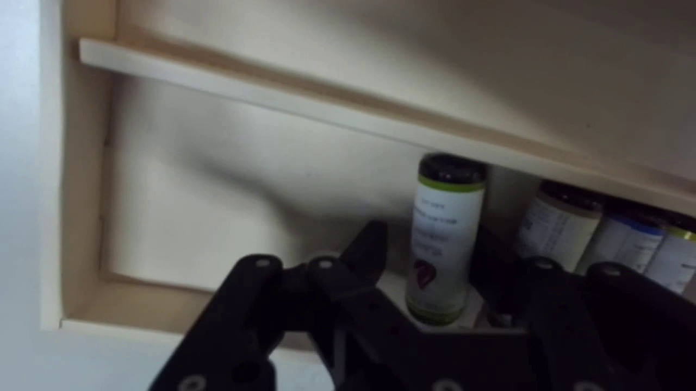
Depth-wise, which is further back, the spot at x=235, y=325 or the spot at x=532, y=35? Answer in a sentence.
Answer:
It would be the spot at x=532, y=35.
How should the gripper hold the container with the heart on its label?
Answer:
Upright, with a gentle but steady grip.
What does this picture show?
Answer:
A black gripper reaches around a small labelled container in a pale wooden compartment, with similar containers beside it.
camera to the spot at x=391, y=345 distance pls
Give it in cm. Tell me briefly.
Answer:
Approximately 8.2 centimeters.
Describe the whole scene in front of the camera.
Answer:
A black gripper is around a small container with a dark lid and a white label, inside a pale wooden shelf or box. More containers with dark lids and light labels stand in a row to the right. The section to the left is empty apart from shadows.
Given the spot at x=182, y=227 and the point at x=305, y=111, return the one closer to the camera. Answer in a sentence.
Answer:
The closer one is the point at x=305, y=111.
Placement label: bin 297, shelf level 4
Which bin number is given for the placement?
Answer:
The bin number given is 297.
